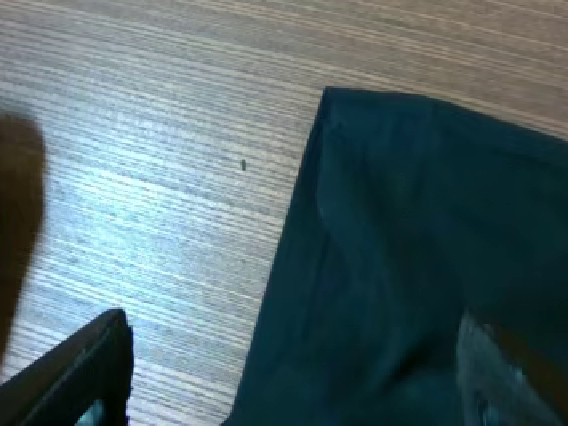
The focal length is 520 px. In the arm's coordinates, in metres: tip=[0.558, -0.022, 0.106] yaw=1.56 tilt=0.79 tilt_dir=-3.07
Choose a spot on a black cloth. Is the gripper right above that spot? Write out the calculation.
Black cloth: at (554, 263)
Where the gripper would land: (318, 333)
Gap right in the picture ≈ 0.092 m
Gap up in the picture ≈ 0.026 m
Picture right, in the arm's axes = (cos(yaw), sin(yaw)) = (cos(1.56), sin(1.56)) = (0.011, 1.000)
Picture up, in the arm's axes = (-sin(yaw), cos(yaw)) = (-1.000, 0.011)
Move = gap right × picture right + gap up × picture up = 0.092 × (0.011, 1.000) + 0.026 × (-1.000, 0.011) = (-0.025, 0.092) m
Goal = tip + move = (0.558, -0.022) + (-0.025, 0.092) = (0.533, 0.070) m
Length of the move = √((-0.025)² + 0.092²) = 0.095 m
Lined up (within 0.02 m)? 0.095 ≥ 0.02, so no
